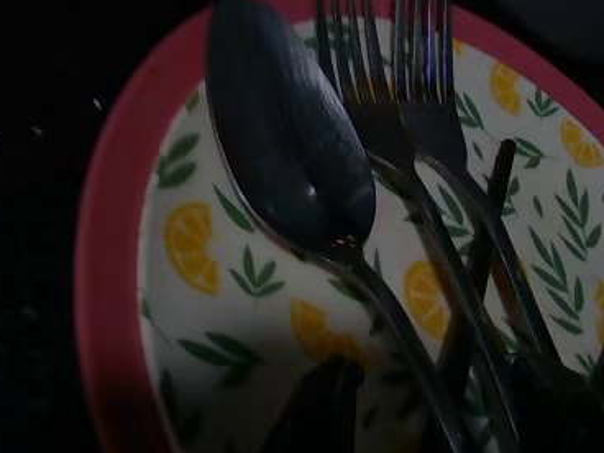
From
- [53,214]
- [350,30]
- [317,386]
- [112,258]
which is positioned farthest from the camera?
[350,30]

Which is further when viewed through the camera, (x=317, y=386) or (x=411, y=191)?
(x=411, y=191)

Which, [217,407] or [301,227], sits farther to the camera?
[301,227]

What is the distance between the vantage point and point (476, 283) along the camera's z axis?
0.16 m

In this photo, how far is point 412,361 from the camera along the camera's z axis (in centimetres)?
12.9

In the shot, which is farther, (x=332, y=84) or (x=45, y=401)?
(x=332, y=84)

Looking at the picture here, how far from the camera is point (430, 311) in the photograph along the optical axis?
15.1 cm

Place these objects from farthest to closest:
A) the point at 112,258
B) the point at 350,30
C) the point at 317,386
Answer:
the point at 350,30 > the point at 112,258 > the point at 317,386

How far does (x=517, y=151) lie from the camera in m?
0.19

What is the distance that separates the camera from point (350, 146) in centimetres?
14.5

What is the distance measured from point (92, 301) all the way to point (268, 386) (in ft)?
0.11

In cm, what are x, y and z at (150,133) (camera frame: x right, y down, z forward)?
(-2.8, -1.7, 13.2)

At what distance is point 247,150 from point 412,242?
0.153ft

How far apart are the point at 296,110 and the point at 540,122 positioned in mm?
101

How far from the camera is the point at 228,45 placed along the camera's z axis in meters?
0.15

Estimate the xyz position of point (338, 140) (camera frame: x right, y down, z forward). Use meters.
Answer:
(0.008, -0.018, 0.144)

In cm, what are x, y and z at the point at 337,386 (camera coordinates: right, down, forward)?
(0.5, 2.3, 9.4)

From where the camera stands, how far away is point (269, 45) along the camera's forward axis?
147 mm

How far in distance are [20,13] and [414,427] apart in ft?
0.41

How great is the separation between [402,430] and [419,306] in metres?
0.03

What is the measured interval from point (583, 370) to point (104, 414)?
0.387 ft

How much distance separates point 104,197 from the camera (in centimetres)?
12.0

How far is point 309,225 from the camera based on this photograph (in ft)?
0.45
